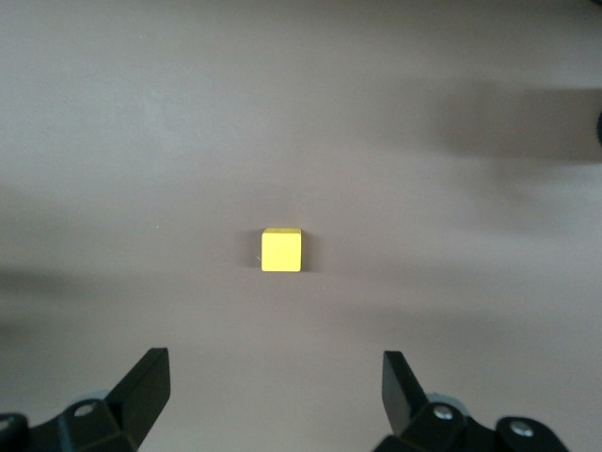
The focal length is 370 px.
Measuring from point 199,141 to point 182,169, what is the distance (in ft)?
0.151

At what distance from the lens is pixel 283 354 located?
525mm

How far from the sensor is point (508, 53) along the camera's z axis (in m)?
0.465

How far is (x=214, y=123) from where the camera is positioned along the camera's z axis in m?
0.489

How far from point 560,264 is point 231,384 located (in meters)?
0.494

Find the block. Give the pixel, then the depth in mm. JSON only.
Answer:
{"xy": [281, 250], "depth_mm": 454}

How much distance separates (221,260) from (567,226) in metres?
0.476

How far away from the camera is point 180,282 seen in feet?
1.697

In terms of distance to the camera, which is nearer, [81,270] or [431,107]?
[431,107]

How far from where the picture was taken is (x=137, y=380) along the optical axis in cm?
12.3

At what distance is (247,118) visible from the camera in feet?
1.596

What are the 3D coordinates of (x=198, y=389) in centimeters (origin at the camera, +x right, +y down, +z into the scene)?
(-15.6, 24.0, 53.6)

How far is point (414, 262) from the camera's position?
502 millimetres

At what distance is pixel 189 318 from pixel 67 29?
425mm

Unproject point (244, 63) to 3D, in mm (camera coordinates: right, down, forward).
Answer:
(-78, -216, 478)

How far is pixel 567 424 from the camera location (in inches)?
20.52

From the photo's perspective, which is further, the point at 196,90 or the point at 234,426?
the point at 234,426

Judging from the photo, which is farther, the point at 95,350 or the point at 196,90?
the point at 95,350
